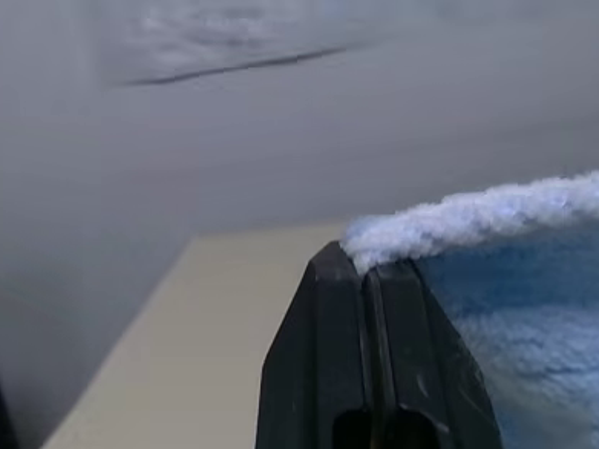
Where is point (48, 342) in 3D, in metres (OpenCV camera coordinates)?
(-0.555, 0.260, 1.341)

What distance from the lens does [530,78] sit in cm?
106.7

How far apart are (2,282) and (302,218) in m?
0.661

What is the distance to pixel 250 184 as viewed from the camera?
3.841 feet

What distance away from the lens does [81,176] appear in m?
1.188

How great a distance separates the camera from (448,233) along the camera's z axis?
0.116m

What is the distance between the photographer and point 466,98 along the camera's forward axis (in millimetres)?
1087

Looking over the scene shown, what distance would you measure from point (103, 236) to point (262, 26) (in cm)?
53.2

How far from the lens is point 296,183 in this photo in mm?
1163

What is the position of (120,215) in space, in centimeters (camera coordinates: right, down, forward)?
(-36.0, -1.9, 121.3)

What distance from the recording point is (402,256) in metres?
0.113

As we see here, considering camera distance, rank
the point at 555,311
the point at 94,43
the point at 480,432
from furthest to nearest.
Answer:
the point at 94,43 > the point at 555,311 > the point at 480,432

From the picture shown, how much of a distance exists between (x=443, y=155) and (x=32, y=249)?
2.794 ft

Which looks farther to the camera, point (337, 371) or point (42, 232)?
point (42, 232)

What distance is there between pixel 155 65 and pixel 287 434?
1.105m

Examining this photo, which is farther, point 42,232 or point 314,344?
point 42,232

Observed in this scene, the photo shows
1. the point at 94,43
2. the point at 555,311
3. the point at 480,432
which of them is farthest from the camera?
the point at 94,43

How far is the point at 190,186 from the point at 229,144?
0.377 ft

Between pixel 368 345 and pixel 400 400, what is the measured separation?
0.041ft

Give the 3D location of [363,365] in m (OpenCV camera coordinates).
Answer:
(0.009, 0.020, 0.086)

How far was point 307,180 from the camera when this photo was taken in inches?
45.64

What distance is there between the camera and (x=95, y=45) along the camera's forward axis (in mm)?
1094
